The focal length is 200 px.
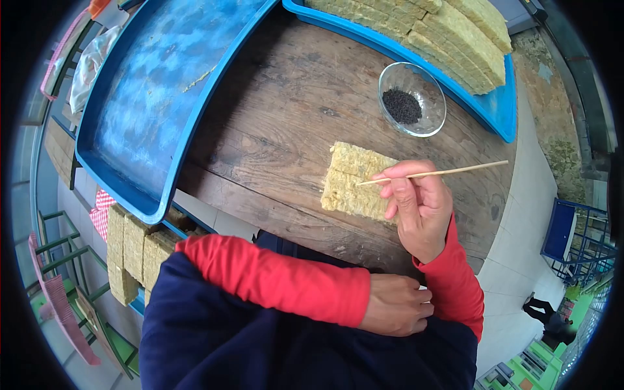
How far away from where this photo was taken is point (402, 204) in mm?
169

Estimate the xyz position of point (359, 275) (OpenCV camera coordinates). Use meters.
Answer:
(0.044, 0.081, 0.193)

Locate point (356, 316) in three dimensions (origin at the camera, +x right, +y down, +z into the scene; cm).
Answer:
(3.8, 11.6, 16.7)

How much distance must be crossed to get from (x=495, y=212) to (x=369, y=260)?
26.8cm

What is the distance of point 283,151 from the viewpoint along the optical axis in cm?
22.1

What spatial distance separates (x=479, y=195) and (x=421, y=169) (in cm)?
21.1

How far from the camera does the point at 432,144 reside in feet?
0.775

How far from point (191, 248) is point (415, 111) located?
1.044 feet

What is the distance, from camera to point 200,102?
157mm

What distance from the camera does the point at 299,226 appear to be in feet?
0.762

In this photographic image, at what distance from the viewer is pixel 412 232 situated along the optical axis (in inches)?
6.69

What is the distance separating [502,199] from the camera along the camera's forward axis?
0.259m

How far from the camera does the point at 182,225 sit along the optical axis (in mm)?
420

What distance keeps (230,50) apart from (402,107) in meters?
0.214

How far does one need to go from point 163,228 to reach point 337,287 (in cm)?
42.9

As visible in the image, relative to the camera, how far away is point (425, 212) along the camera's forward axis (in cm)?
16.6

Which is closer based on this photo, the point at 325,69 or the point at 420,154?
the point at 325,69

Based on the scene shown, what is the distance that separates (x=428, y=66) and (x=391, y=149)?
4.78 inches

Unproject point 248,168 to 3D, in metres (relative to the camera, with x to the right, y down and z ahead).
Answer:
(-0.080, -0.034, 0.218)
